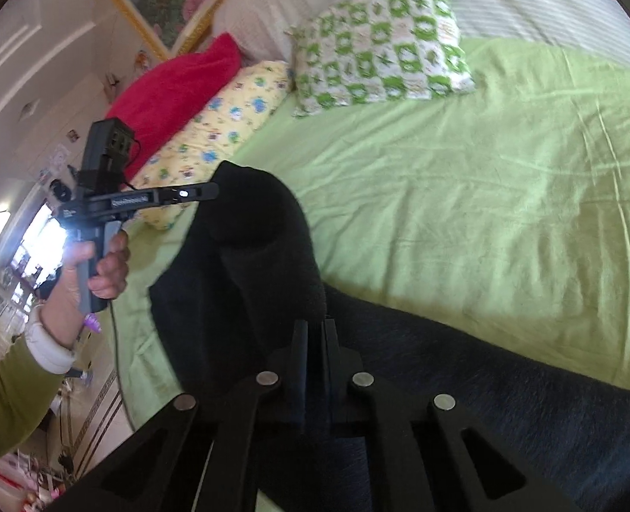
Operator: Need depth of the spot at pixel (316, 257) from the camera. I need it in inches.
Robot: 9.6 inches
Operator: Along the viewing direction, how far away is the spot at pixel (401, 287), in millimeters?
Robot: 184 millimeters
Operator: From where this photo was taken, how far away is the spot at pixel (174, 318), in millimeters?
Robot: 257 millimeters
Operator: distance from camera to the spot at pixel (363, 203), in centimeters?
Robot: 25.5 centimeters
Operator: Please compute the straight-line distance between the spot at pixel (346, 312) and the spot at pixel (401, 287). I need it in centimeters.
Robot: 5.2 centimeters
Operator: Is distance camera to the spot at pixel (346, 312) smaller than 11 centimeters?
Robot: no
